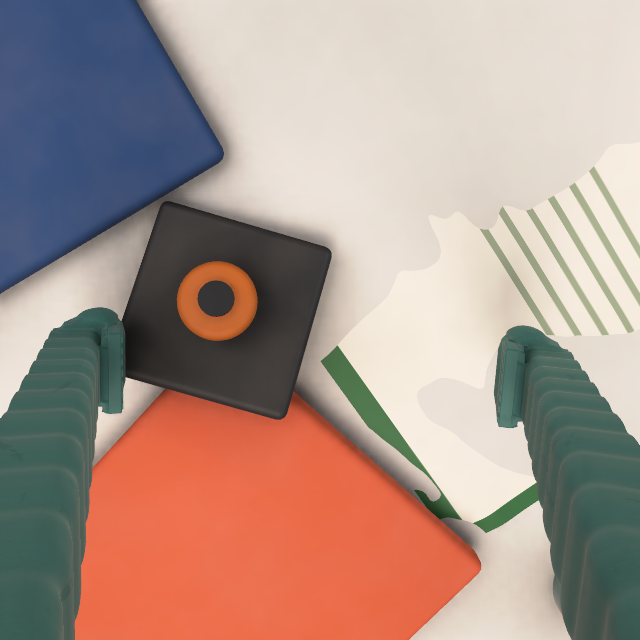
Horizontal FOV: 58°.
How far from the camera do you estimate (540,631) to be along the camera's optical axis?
38.7cm

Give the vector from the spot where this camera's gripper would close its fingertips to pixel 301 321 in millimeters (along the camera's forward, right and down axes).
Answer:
(9, -6, -21)

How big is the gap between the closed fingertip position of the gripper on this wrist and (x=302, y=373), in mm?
47

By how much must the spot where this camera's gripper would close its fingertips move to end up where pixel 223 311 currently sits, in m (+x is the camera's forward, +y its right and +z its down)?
(-0.021, -0.044, -0.026)

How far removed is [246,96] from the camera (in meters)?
0.317

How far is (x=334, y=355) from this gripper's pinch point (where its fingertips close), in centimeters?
4.6

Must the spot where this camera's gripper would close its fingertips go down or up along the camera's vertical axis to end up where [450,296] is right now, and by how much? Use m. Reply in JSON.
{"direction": "up", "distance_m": 0.035}

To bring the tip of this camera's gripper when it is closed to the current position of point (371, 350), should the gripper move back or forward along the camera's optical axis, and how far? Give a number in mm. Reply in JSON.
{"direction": "forward", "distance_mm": 44}

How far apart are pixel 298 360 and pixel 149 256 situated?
0.099 m

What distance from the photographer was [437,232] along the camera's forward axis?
33.5cm

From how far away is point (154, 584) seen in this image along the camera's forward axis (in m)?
0.345

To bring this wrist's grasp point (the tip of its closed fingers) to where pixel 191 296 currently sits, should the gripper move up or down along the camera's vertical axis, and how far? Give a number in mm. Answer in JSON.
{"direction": "up", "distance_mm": 33}

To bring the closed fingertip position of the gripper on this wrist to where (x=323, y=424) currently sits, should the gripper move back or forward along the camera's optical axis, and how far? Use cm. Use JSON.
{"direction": "forward", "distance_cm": 3.3}

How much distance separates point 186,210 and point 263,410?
0.386ft

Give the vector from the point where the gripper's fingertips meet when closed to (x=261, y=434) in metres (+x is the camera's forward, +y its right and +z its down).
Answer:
(0.029, -0.030, 0.045)

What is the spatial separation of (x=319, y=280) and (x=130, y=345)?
0.107 m

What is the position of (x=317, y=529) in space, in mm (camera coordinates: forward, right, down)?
(343, -2, 126)

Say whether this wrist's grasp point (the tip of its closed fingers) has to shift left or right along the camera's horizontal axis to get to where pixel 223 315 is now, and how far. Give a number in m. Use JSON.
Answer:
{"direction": "left", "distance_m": 0.044}

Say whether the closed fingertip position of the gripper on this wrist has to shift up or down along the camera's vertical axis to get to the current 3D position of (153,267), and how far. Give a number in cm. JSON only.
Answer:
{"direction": "up", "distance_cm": 5.0}

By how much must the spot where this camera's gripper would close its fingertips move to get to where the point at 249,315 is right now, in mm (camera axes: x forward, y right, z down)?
(-18, -31, -24)
